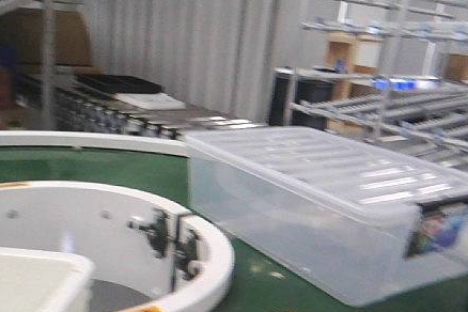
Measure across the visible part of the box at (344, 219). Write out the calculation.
Real size: about 59.3 cm
Edges: (190, 173), (466, 256)
Apparent size = sqrt((466 - 190)^2 + (256 - 173)^2) = 288 px
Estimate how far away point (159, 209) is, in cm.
113.5
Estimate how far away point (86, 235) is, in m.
1.235
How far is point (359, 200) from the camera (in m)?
0.819
